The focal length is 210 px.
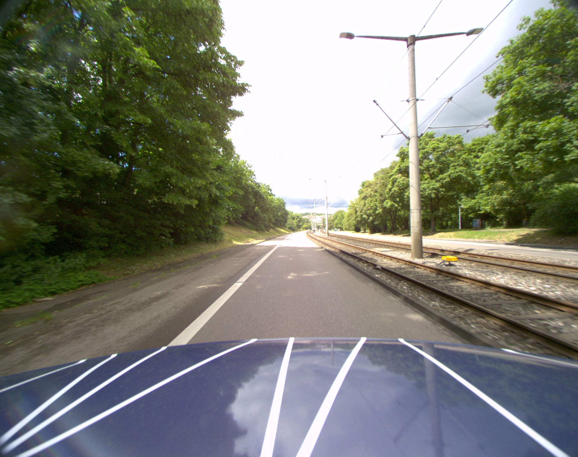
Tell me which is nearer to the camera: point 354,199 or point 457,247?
point 457,247

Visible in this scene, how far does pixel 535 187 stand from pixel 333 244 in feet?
56.3

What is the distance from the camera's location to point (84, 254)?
7185 millimetres

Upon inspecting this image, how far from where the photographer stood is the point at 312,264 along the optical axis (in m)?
10.2

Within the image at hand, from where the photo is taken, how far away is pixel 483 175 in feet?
44.3

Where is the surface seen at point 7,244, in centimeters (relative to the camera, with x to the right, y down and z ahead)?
(-606, 34, 467)

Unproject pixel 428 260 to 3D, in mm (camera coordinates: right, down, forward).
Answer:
(6724, 1536, 10100)

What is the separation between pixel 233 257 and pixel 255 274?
5.91 metres

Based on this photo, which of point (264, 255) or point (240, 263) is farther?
point (264, 255)

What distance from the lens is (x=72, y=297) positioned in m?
5.63

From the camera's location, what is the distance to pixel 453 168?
2372cm

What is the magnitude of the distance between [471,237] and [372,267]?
1831 centimetres

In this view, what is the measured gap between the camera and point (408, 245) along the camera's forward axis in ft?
54.1

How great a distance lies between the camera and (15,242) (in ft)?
15.1

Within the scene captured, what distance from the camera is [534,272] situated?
22.3ft

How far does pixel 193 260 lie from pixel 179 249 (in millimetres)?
2566

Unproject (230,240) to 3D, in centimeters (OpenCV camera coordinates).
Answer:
(-667, 141, 2440)

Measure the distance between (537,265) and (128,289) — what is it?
13.6 metres

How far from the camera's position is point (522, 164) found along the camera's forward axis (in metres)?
9.69

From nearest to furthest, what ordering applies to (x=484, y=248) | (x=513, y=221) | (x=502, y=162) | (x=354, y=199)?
(x=502, y=162), (x=484, y=248), (x=513, y=221), (x=354, y=199)

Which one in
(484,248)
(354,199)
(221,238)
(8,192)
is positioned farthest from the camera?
(354,199)

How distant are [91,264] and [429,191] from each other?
1149 inches
